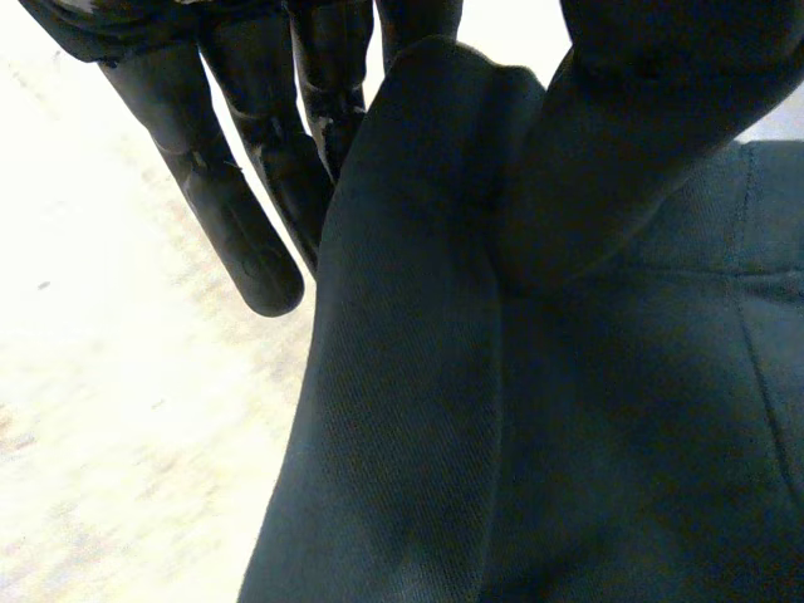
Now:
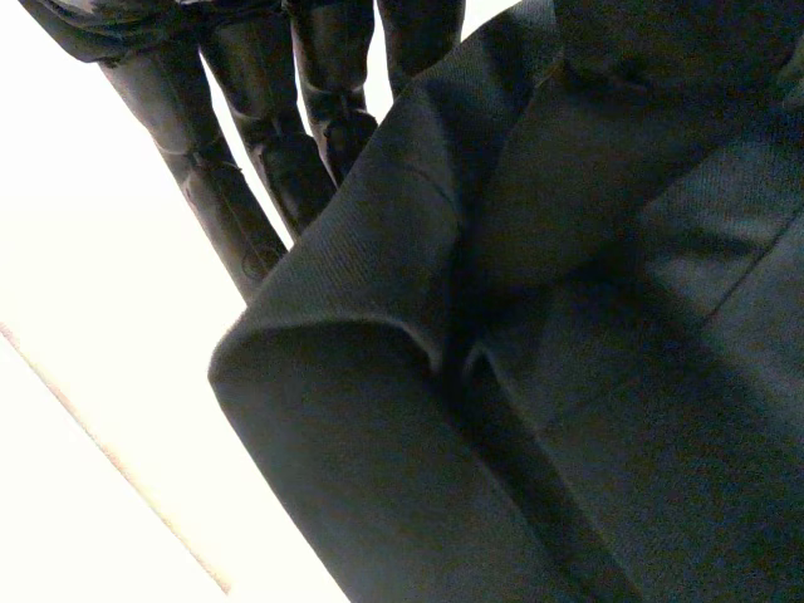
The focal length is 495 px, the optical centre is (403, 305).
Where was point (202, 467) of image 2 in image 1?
out of view
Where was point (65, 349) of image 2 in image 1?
out of view
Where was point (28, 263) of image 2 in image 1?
out of view
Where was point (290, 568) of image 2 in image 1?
out of view
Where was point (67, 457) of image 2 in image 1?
out of view
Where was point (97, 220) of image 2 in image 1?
out of view
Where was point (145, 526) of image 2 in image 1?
out of view
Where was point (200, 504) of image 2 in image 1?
out of view
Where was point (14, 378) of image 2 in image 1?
out of view
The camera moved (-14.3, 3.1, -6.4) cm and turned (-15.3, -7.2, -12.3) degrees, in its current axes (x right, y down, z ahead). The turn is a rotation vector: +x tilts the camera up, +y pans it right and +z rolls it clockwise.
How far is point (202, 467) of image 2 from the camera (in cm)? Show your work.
In image 1: out of view, so can't triangulate
Estimated depth ~ 62.7 cm
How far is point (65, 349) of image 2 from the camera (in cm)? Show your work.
In image 1: out of view, so can't triangulate
Estimated depth ~ 57.5 cm
